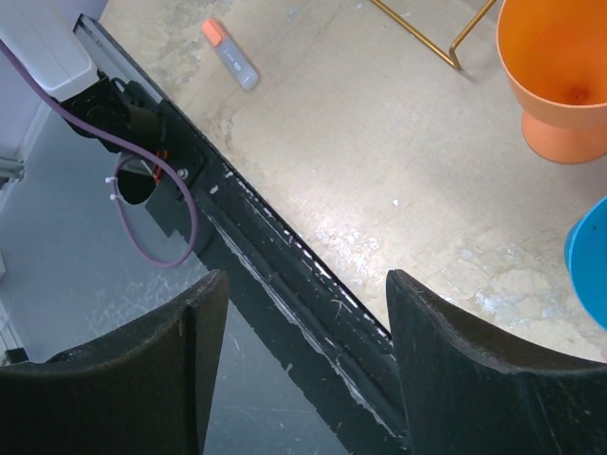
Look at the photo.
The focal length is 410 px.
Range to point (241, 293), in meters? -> Approx. 0.477 m
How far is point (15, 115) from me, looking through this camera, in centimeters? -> Approx. 71.4 cm
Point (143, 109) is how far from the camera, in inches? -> Approx. 20.9 in
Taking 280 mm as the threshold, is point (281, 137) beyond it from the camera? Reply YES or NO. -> YES
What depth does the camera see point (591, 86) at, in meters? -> Approx. 0.270 m
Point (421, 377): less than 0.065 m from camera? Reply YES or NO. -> NO
